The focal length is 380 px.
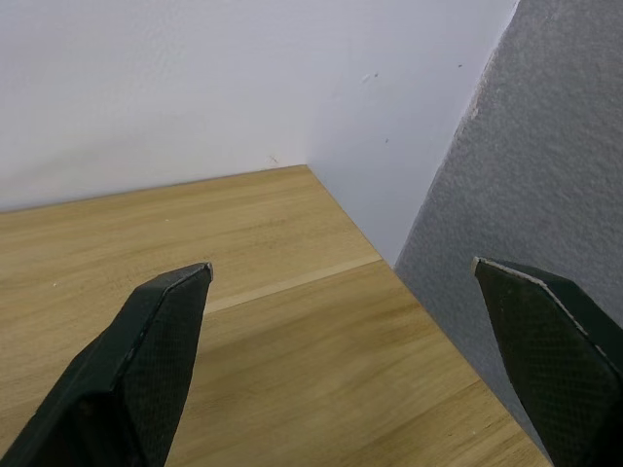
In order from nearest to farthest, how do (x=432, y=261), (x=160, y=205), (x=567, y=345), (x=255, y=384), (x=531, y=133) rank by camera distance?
1. (x=567, y=345)
2. (x=255, y=384)
3. (x=160, y=205)
4. (x=531, y=133)
5. (x=432, y=261)

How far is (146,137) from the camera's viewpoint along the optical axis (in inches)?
8.68

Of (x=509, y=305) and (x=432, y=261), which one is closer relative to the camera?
(x=509, y=305)

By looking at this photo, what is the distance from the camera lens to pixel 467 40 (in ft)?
0.95

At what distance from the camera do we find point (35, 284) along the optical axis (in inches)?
7.11

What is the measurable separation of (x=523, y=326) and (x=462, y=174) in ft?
1.02

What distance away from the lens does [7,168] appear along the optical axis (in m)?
0.20

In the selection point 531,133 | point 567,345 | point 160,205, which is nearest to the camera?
point 567,345

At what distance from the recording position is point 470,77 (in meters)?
0.32

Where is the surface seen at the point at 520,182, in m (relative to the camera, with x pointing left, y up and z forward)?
(-0.179, 0.044, 0.320)

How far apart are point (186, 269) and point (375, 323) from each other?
13.4 centimetres

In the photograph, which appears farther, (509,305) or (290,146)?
(290,146)

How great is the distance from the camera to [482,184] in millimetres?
351

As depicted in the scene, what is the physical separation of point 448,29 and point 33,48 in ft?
0.84

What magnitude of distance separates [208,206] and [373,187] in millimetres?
168

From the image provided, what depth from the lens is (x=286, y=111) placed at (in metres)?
0.25

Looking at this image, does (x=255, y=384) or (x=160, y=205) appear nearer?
(x=255, y=384)

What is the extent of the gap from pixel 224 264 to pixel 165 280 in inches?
5.16

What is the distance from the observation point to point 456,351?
0.20m

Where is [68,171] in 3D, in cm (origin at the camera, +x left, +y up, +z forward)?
(13.8, 3.5, 21.2)

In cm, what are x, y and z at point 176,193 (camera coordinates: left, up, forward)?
(8.7, 2.6, 24.5)

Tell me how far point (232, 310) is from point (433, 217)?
283mm

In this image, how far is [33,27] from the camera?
6.46 inches
